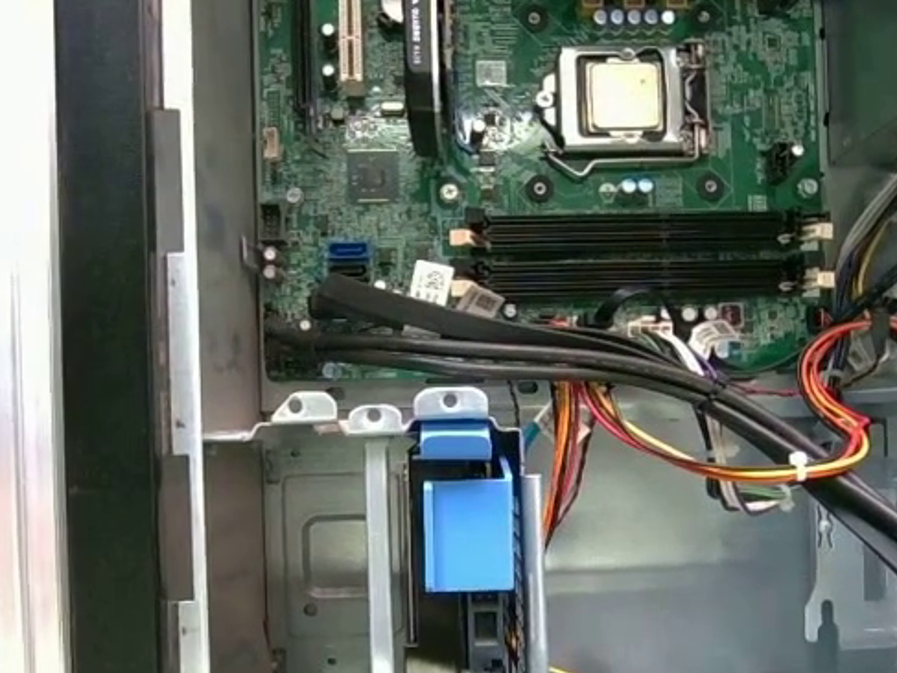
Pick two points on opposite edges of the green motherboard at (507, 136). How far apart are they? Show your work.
Real span ≈ 24.3 cm
Edge pixels: (261, 145), (819, 126)
Span in the image = √((819 - 261)² + (145 - 126)²) = 558 px
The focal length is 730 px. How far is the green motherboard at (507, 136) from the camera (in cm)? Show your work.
Distance from the camera = focal length × real span / span in the image = 730 × 24.3 / 558 = 31.8 cm
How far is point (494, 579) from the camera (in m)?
0.17
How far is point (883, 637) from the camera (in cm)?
27.4
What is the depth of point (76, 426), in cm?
15.2
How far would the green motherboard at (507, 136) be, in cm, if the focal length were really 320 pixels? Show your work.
Distance from the camera = focal length × real span / span in the image = 320 × 24.3 / 558 = 13.9 cm
